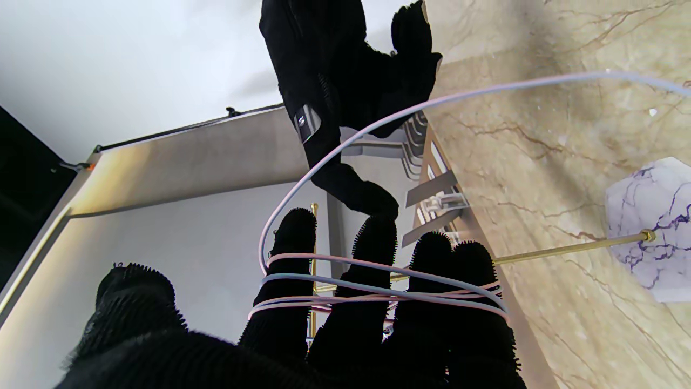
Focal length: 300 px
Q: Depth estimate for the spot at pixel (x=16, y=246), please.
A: 174.4 centimeters
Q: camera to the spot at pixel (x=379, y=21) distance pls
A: 140.9 centimeters
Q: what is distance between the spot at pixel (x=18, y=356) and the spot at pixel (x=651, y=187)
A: 102.7 centimeters
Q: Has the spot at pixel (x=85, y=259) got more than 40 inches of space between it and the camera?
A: no
